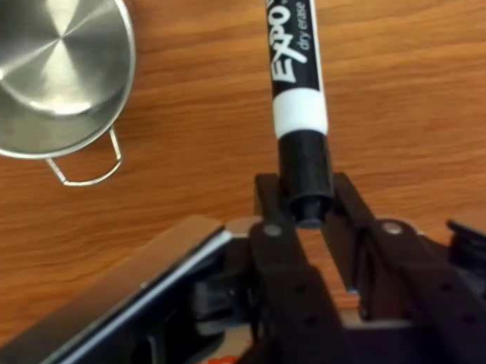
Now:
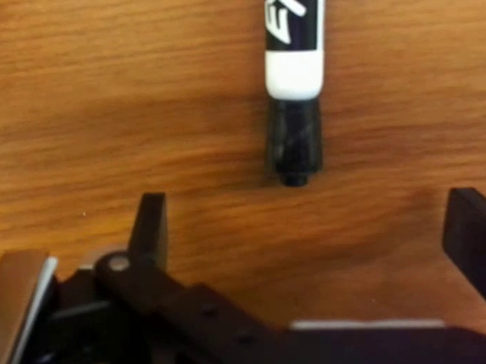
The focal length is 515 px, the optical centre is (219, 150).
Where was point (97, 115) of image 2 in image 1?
[216, 176]
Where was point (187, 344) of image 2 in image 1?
on the gripper
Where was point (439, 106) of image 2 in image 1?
[396, 167]
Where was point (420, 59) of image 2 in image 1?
[387, 144]
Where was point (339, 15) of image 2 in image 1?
[349, 124]
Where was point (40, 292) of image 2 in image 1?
on the gripper
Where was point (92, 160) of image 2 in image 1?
[210, 200]
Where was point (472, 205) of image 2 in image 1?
on the gripper
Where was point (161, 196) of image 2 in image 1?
on the gripper
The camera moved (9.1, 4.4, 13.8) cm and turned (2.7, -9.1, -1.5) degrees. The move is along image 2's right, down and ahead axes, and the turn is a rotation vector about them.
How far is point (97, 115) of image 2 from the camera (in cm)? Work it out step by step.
In image 1: (216, 176)
Lens distortion: small
With the camera's turn undone = (216, 176) rotated by (-2.7, 9.1, 1.5) degrees = (298, 202)
Shift in x = 298 − 97 = 201 px
Pixels from centre = 298 − 219 = 79 px
Depth = (focal length × move right − pixels from centre × move ahead) / shift = (515 × 9.1 − 79 × 13.8) / 201 = (4686.5 − 1090.2) / 201 = 3596.3 / 201 = 17.9 cm
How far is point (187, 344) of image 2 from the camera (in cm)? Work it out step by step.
In image 1: it moves with the camera, so can't triangulate
Depth by eye ≈ 8.5 cm
